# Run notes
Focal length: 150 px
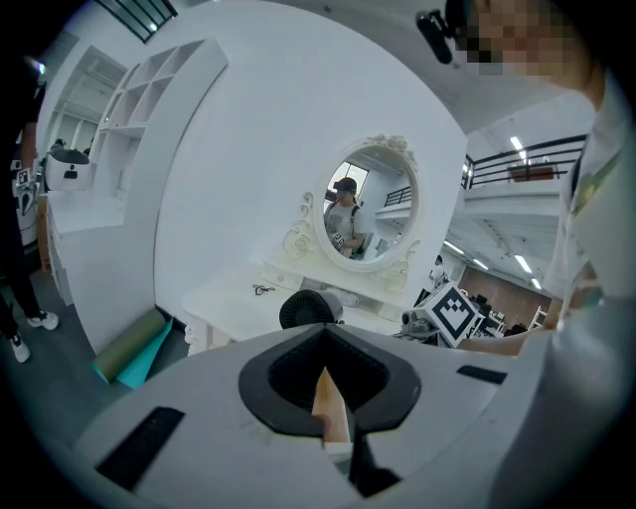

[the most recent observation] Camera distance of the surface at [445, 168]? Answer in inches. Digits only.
26
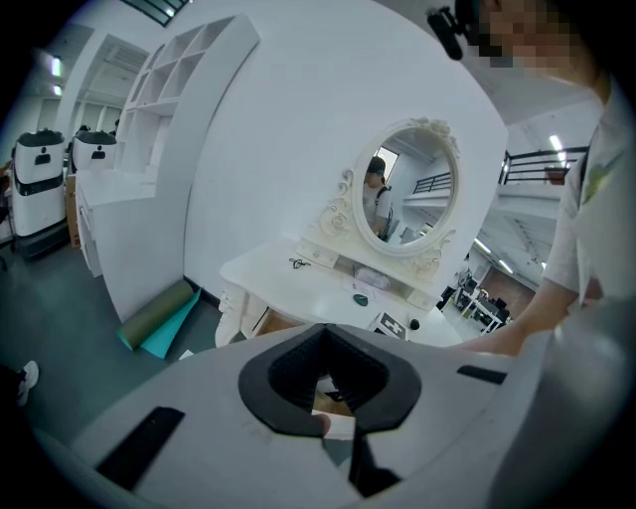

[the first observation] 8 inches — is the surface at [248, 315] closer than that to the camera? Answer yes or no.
No
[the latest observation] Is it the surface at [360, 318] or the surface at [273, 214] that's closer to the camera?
surface at [360, 318]
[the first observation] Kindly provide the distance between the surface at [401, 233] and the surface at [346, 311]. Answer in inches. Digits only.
20
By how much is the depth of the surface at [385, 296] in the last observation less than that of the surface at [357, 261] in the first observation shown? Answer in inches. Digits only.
6
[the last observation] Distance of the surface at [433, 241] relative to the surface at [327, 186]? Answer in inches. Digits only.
23
